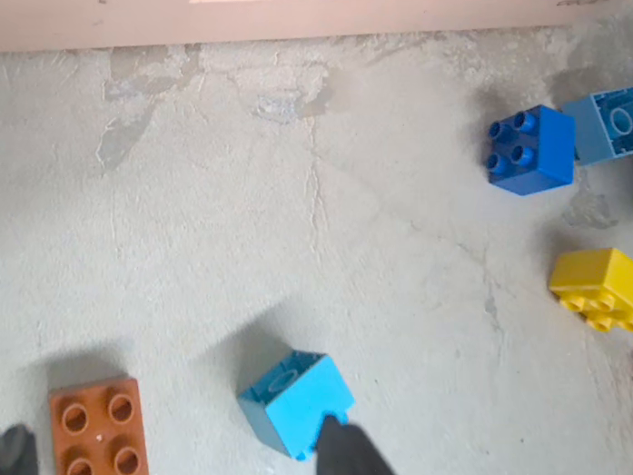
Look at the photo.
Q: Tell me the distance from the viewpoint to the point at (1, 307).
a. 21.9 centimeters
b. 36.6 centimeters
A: a.
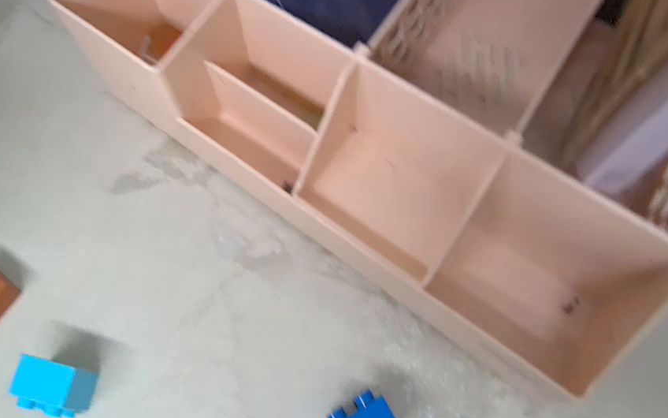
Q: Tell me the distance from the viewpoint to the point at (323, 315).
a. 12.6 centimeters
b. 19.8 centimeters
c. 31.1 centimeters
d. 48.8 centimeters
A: c.
